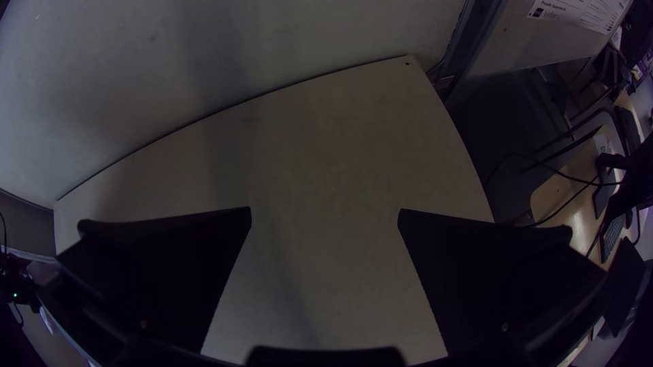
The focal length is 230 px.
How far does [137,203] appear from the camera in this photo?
1.105 ft

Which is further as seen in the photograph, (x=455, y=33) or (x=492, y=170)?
(x=492, y=170)

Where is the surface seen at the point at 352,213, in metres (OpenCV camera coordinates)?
(0.037, 0.078, 0.307)

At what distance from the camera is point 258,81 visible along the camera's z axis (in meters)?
0.365

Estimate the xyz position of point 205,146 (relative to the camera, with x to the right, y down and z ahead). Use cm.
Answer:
(-20.4, -1.5, 36.0)

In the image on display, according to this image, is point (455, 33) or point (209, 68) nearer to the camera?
point (209, 68)

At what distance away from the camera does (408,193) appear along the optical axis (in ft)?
1.011

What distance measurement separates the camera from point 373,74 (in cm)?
37.6

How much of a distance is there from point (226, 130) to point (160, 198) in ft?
0.580

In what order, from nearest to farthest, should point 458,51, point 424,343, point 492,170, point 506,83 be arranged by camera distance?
point 424,343 → point 458,51 → point 492,170 → point 506,83

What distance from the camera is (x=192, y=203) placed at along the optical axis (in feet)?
1.081

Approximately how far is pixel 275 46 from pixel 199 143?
0.207 metres

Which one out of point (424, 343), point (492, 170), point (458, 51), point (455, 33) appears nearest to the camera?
point (424, 343)

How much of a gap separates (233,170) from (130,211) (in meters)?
0.260

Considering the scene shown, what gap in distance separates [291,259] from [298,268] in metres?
0.015

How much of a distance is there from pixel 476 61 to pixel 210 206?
63.9cm

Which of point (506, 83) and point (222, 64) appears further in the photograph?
point (506, 83)

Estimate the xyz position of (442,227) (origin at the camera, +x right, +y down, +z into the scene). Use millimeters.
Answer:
(41, 25, 72)

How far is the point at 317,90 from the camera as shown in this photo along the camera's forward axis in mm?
374

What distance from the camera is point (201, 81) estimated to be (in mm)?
320

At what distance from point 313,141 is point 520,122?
680 millimetres

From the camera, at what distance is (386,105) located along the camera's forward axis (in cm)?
35.4

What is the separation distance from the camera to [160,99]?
0.316 metres
